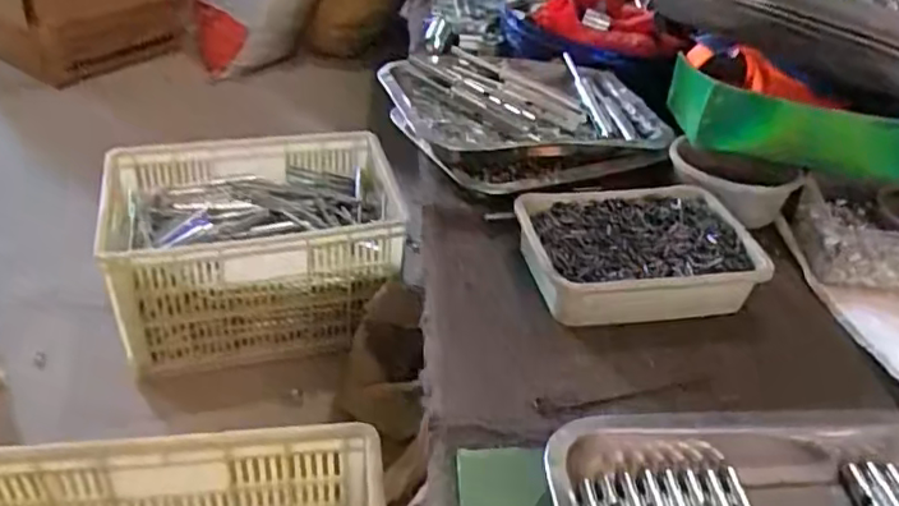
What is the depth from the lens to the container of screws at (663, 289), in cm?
59.9
